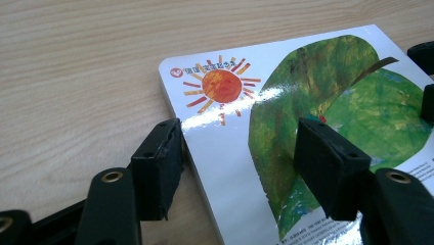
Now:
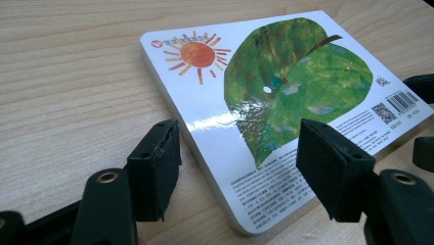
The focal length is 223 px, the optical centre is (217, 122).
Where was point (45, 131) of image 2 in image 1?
[144, 58]
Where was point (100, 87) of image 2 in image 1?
[176, 30]
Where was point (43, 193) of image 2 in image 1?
[152, 97]
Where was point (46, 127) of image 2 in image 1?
[144, 56]
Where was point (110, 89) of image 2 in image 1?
[183, 32]
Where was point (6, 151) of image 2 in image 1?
[122, 70]
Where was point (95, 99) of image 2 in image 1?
[174, 39]
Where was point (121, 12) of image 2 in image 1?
out of view
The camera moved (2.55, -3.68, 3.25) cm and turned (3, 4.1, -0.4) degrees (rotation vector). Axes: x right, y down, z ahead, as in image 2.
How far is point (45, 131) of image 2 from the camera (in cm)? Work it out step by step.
Same point in image 1: (144, 58)
Lens distortion: small
Without the rotation = (144, 58) rotated by (-3, -4.1, 0.4) degrees = (127, 68)
Disparity in x = 127 - 45 = 82 px
Pixels from centre = 127 - 217 = -90 px
Depth = (focal length * move right - pixels from centre * move ahead) / disparity = (223 * 2.55 - (-90) * 3.25) / 82 = (568.65 - (-292.5)) / 82 = 861.15 / 82 = 10.5 cm
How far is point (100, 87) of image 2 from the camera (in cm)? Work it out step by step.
Same point in image 1: (176, 30)
Lens distortion: small
Without the rotation = (176, 30) rotated by (-3, -4.1, 0.4) degrees = (161, 42)
Disparity in x = 161 - 100 = 61 px
Pixels from centre = 161 - 217 = -56 px
Depth = (focal length * move right - pixels from centre * move ahead) / disparity = (223 * 2.55 - (-56) * 3.25) / 61 = (568.65 - (-182)) / 61 = 750.65 / 61 = 12.3 cm
